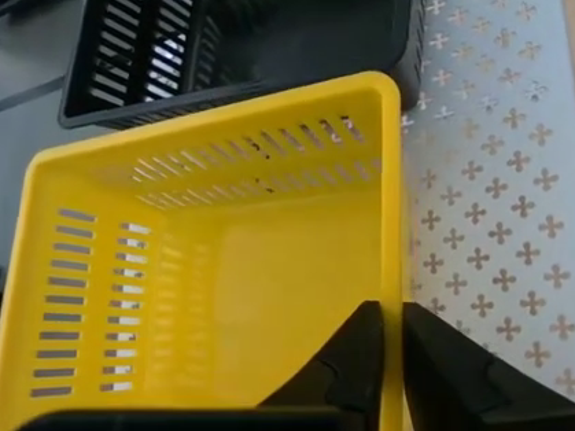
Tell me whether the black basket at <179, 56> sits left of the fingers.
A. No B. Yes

B

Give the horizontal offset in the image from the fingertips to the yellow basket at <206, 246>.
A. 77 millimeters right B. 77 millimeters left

B

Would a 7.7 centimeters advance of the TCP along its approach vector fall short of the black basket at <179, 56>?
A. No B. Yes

B

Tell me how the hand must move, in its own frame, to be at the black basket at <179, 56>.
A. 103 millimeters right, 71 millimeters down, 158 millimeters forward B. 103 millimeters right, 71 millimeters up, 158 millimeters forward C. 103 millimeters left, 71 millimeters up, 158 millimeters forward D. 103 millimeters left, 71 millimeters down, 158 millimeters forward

C

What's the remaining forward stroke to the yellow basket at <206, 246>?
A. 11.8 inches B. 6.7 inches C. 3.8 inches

C

